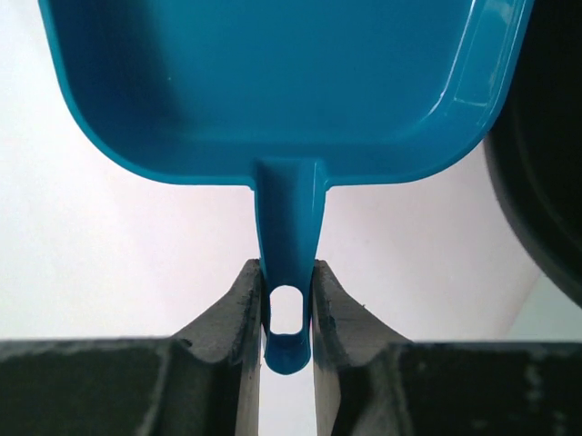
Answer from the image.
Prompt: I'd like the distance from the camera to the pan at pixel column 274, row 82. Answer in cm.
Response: Maybe 12.2 centimeters.

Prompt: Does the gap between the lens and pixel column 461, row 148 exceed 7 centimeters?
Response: yep

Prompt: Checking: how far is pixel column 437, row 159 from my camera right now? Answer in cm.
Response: About 11.5 centimeters.

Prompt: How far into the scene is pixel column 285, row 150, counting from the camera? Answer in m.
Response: I'd say 0.121 meters.

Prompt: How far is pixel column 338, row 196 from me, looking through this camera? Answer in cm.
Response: It's roughly 46.2 centimeters from the lens.

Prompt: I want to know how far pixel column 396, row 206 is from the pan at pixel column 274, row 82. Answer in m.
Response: Best guess: 0.365 meters.

